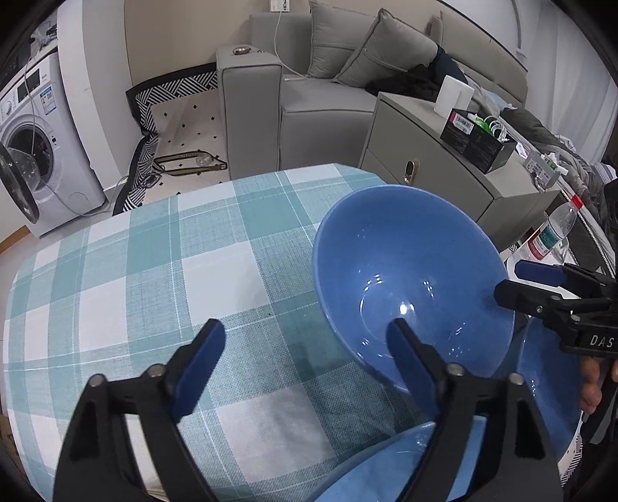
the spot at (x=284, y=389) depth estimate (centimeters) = 17.1
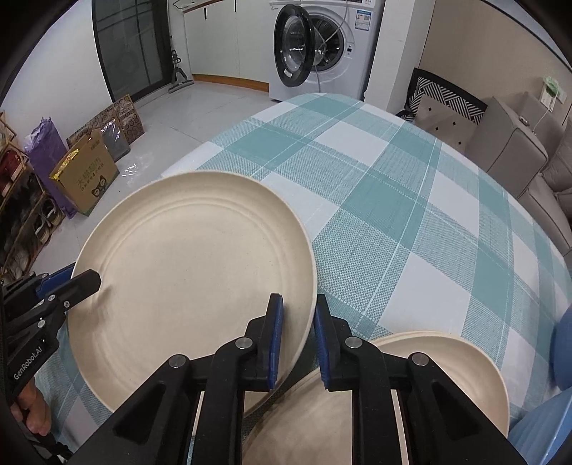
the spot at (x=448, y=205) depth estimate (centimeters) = 20.5
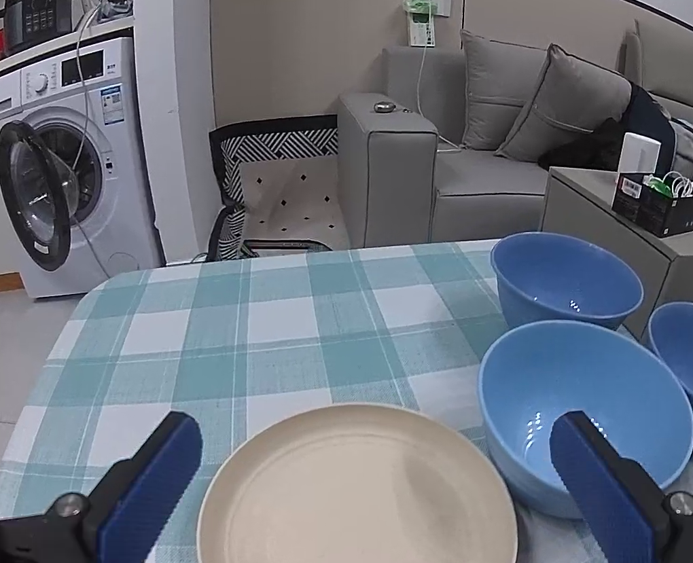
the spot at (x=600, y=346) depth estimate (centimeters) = 29.5
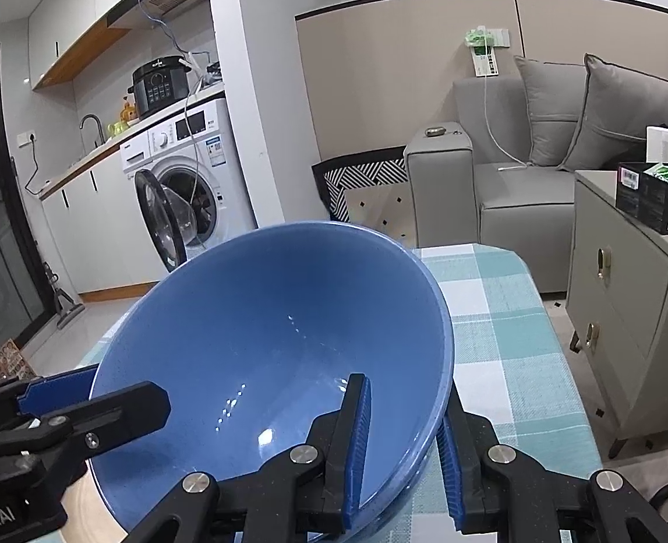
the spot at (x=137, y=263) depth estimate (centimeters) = 183.9
